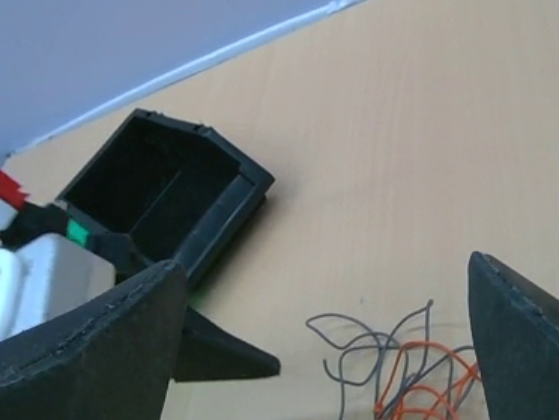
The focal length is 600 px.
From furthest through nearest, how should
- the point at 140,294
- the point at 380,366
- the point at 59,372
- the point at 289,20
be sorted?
1. the point at 289,20
2. the point at 380,366
3. the point at 140,294
4. the point at 59,372

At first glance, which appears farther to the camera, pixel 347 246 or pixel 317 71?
pixel 317 71

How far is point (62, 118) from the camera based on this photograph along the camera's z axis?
917mm

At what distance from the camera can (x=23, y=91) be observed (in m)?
0.881

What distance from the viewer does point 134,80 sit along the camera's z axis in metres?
0.831

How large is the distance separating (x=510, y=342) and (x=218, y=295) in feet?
1.273

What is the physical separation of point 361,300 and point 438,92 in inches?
7.45

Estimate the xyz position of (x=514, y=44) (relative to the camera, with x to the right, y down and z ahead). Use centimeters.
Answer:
(18.8, -13.2, 45.3)

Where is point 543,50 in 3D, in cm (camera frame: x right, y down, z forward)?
(20.2, -12.2, 43.2)

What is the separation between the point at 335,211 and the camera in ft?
1.515

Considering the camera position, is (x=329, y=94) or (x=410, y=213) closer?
(x=410, y=213)

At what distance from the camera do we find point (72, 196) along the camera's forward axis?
0.572 m

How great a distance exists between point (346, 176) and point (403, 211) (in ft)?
0.239

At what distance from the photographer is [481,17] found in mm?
496

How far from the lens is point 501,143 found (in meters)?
0.403

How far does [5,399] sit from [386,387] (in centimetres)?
29.9

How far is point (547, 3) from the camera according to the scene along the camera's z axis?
45.9 cm

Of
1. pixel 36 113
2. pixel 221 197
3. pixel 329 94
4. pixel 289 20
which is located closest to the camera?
pixel 221 197

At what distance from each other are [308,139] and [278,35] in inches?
8.84

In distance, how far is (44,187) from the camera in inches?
31.76

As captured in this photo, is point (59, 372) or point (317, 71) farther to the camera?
point (317, 71)

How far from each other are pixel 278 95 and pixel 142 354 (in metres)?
0.511

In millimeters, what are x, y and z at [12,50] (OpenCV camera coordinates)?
(-351, -212, 820)
